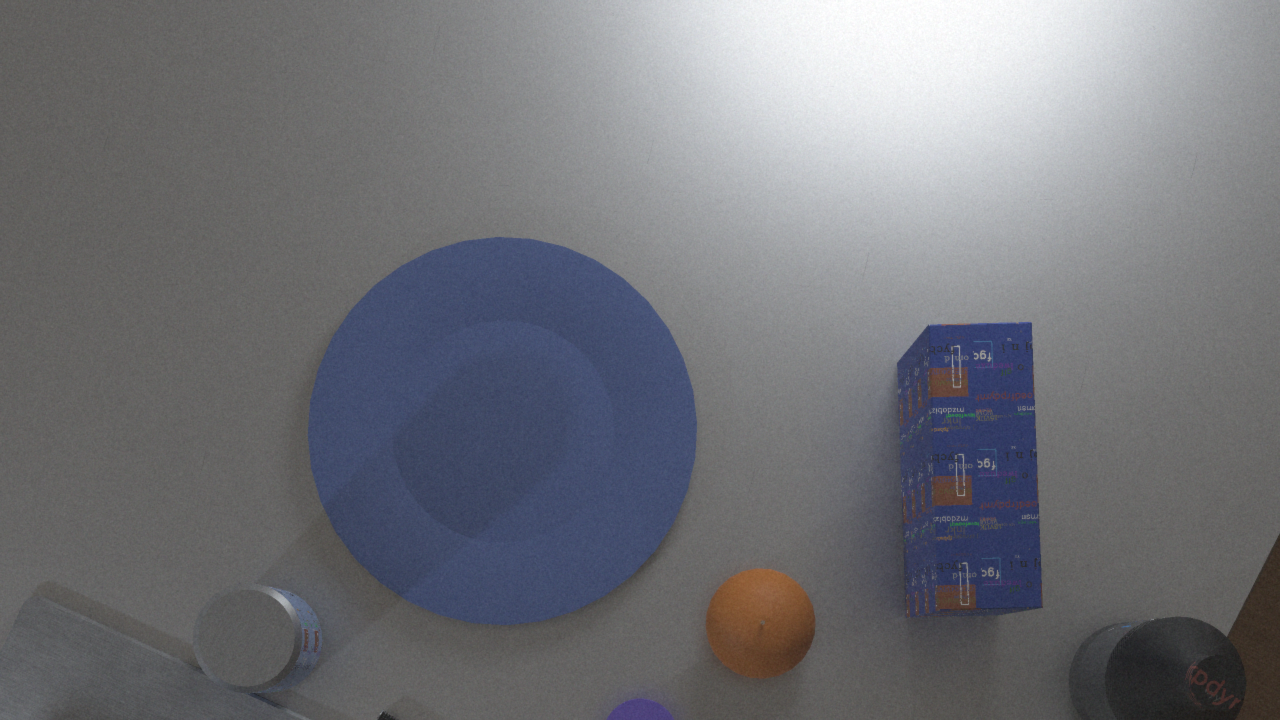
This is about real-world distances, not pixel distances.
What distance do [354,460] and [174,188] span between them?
21.5cm

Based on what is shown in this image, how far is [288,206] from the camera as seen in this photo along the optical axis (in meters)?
1.943

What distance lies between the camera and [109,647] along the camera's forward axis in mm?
1901

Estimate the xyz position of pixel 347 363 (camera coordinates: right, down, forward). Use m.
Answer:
(-0.188, 0.002, 1.919)

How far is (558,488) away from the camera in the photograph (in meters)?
1.920

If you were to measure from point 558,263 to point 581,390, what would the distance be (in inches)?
3.28

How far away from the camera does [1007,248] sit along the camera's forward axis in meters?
1.940

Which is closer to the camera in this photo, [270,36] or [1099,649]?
[1099,649]

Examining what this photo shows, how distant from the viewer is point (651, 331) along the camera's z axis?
75.61 inches

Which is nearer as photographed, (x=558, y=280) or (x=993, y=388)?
(x=993, y=388)

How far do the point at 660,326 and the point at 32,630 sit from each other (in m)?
0.445

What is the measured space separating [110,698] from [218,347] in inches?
9.25

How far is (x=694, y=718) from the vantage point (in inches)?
75.13

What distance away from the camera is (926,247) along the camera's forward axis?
1.940 meters

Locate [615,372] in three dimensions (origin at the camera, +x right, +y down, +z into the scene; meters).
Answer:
(-0.016, 0.008, 1.924)

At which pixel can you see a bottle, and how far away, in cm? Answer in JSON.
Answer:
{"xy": [1157, 672], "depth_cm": 168.7}

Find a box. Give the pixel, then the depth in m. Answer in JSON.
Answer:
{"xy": [969, 471], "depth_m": 1.712}

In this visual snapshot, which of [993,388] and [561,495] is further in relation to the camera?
[561,495]

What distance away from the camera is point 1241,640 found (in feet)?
8.971
